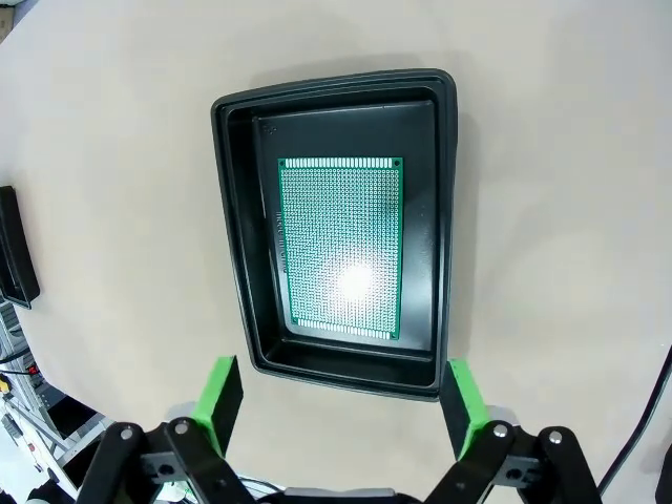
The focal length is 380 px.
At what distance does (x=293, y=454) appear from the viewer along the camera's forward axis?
0.334 m

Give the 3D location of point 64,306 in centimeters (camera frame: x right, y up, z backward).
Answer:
(-36.2, -6.0, -40.6)

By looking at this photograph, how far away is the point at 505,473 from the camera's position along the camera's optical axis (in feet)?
0.285

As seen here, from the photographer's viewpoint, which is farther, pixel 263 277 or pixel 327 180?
pixel 263 277

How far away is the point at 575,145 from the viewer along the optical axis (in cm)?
17.2

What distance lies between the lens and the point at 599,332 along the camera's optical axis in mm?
199

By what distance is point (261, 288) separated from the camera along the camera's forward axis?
25.6cm

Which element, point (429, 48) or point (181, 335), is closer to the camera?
point (429, 48)

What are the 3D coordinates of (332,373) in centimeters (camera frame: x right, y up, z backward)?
(-0.3, -7.6, -24.6)

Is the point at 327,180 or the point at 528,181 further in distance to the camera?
the point at 327,180

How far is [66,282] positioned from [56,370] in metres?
0.247

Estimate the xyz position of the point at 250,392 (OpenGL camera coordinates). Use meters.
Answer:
(-0.078, -0.119, -0.322)

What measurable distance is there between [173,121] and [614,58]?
29.8cm

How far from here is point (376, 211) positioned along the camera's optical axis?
0.734ft

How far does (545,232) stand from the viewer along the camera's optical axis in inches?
7.64

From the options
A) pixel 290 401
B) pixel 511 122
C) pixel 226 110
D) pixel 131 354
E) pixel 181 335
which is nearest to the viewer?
pixel 511 122

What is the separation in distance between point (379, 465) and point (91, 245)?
0.359m

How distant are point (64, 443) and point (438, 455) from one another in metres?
2.252

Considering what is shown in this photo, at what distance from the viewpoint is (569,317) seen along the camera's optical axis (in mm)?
204

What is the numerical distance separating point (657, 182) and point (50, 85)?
1.763 ft

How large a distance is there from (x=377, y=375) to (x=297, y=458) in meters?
0.166

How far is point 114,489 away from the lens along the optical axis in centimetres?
6.7

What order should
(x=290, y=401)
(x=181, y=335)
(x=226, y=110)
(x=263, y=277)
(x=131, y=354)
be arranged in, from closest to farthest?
(x=226, y=110) → (x=263, y=277) → (x=290, y=401) → (x=181, y=335) → (x=131, y=354)
